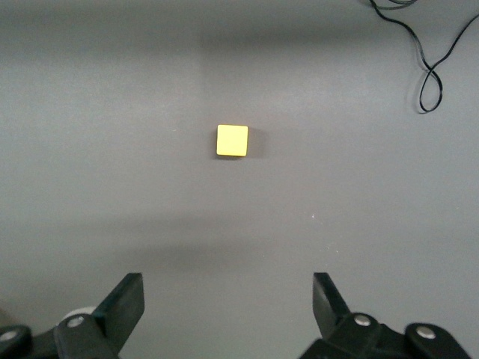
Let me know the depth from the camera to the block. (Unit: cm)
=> 49.2 centimeters.
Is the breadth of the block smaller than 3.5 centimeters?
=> No.
